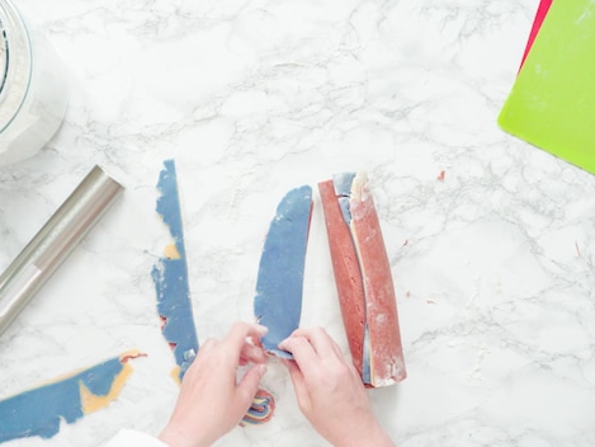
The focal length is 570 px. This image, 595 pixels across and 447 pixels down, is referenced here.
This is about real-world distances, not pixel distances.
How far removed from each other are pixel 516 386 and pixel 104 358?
2.04 feet

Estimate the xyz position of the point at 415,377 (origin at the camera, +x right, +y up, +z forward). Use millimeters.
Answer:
(176, -230, 855)

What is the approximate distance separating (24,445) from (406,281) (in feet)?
2.07

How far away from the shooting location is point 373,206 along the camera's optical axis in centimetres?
81

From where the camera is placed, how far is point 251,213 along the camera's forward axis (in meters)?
0.85

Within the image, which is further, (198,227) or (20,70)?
(198,227)

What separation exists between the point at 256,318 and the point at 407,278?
0.23 metres

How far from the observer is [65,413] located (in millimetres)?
853

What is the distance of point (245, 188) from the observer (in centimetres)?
85

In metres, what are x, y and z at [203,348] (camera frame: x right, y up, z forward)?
(-0.14, -0.18, 0.81)

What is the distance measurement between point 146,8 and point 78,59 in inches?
5.0

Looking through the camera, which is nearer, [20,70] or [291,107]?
[20,70]

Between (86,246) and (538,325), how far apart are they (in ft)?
2.26

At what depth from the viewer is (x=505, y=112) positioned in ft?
2.77

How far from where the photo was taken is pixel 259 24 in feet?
2.74

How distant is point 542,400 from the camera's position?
86 centimetres

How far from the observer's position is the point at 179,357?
85 cm

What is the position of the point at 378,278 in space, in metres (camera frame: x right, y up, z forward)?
(0.11, -0.08, 0.79)

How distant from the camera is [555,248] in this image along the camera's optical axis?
861 millimetres

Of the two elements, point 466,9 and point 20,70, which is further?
point 466,9

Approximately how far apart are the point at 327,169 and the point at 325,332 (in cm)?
24
